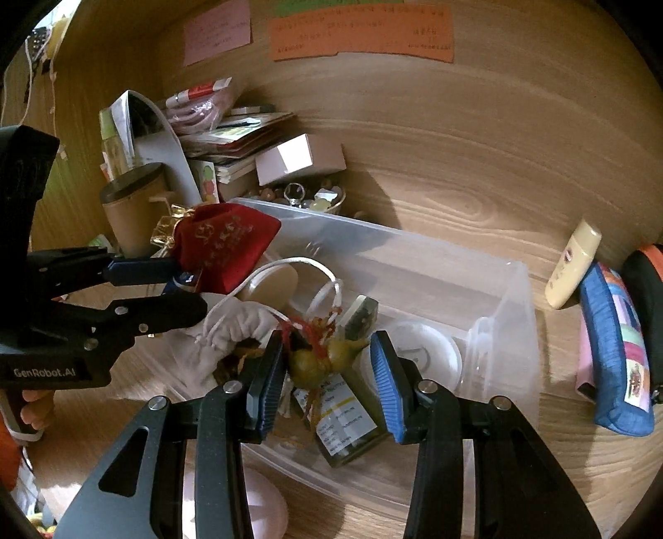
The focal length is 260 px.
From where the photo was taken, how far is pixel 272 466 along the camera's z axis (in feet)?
0.407

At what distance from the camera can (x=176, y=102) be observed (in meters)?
0.223

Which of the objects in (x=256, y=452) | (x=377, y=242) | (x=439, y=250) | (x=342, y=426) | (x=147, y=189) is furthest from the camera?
(x=147, y=189)

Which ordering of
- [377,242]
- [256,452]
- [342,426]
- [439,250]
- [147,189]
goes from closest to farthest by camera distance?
1. [342,426]
2. [256,452]
3. [439,250]
4. [377,242]
5. [147,189]

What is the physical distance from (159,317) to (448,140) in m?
0.275

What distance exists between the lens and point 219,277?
164 millimetres

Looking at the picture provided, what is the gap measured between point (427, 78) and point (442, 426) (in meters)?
0.267

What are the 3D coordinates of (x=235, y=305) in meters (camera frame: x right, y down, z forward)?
(-0.049, 0.016, 0.128)

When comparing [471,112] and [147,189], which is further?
[147,189]

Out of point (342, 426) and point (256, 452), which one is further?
point (256, 452)

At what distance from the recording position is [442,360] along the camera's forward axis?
140 mm

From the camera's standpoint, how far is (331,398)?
0.117 metres

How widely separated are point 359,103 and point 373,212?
0.433 ft

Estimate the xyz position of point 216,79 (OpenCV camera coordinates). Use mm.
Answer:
(-162, -284, 264)

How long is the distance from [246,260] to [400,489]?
18.1 centimetres

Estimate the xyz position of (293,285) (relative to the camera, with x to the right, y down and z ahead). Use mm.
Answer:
(-27, 8, 197)

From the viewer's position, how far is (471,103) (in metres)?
0.173

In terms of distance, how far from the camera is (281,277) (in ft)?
0.603

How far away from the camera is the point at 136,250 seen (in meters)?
0.242

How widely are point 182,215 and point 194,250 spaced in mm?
33

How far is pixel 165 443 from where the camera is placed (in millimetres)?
50

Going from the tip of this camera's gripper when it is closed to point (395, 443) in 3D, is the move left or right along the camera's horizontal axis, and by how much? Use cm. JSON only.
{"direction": "right", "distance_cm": 4.2}

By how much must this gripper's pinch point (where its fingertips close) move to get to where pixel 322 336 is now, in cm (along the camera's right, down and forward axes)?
(-0.4, -0.5, 0.0)

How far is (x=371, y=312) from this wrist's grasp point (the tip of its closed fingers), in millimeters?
62

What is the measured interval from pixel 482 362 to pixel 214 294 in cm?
18.7

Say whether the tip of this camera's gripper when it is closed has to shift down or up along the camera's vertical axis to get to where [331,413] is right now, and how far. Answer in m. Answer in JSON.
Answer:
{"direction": "down", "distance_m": 0.030}

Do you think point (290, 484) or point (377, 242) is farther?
point (377, 242)
